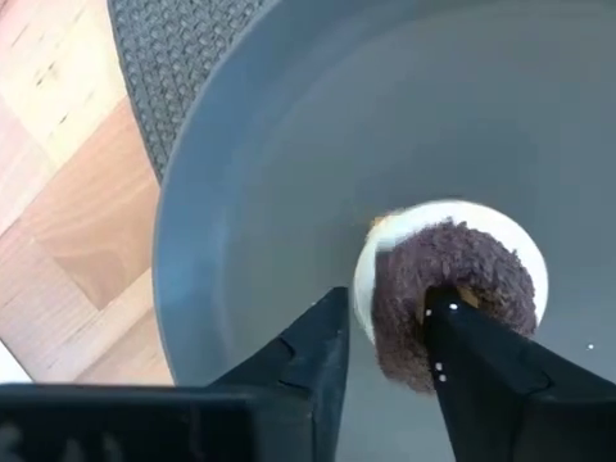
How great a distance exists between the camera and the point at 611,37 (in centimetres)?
9.1

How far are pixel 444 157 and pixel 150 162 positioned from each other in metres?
0.089

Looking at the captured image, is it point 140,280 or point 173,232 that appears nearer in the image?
point 173,232

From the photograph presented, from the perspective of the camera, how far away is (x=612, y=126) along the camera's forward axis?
96mm

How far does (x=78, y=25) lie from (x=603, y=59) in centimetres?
14.6

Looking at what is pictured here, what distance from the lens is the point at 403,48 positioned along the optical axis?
103 millimetres

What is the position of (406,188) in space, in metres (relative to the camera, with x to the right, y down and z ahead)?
(0.027, -0.012, 0.112)

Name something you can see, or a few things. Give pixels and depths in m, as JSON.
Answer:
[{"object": "small brown-topped donut", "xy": [467, 254], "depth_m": 0.088}]

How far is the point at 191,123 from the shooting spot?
0.104 metres

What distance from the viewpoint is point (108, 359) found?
0.512 feet

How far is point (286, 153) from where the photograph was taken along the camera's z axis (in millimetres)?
117

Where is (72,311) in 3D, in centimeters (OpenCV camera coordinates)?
(-8.5, 2.9, 15.5)

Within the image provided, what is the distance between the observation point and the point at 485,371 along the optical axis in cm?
6.3

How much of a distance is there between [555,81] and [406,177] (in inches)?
1.68

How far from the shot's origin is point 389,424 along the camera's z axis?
0.127m

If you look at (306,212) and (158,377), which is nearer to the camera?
(306,212)

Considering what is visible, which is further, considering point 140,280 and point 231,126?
point 140,280

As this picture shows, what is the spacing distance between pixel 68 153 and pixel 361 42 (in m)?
0.101
